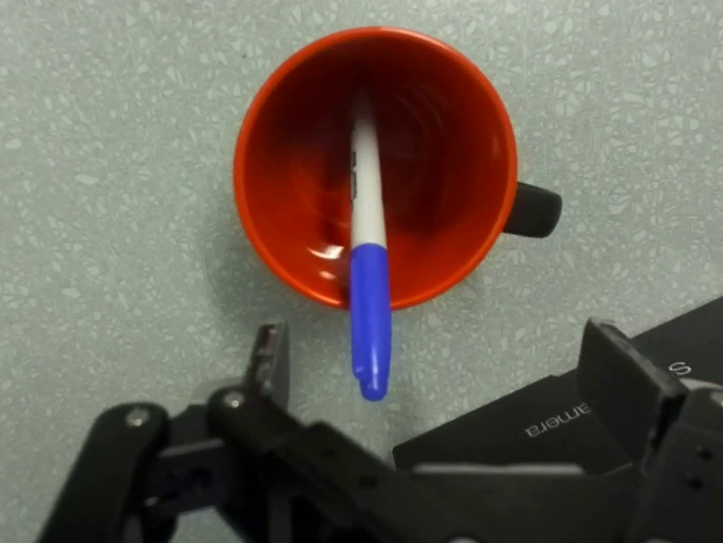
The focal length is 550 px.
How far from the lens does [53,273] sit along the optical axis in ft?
0.87

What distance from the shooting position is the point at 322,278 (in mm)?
200

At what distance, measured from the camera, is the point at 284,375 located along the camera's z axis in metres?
0.15

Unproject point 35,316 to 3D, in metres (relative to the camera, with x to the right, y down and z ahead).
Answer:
(-0.166, 0.023, 0.272)

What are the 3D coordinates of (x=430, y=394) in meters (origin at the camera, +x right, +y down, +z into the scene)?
(0.036, 0.065, 0.298)

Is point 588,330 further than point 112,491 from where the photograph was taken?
Yes

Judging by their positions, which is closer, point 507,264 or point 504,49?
point 504,49

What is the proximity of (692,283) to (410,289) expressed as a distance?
0.588 ft

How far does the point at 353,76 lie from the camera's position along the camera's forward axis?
223 mm

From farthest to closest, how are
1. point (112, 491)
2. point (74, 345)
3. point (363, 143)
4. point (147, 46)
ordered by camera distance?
point (74, 345), point (147, 46), point (363, 143), point (112, 491)

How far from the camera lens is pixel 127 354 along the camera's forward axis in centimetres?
28.0

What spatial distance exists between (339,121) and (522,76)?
8.6 centimetres

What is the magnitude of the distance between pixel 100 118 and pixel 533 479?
23.8 centimetres

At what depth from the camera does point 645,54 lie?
0.26 meters

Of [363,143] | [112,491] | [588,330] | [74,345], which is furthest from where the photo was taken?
[74,345]

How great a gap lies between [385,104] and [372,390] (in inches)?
5.10

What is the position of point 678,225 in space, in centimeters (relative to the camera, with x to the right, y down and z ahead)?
(15.4, -2.3, 28.0)

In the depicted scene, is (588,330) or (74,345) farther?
(74,345)

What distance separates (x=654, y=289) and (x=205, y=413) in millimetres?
252

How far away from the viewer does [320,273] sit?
204 millimetres

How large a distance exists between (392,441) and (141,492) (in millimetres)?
229

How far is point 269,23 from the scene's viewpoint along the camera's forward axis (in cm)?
24.2

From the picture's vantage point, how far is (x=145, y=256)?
0.876 ft
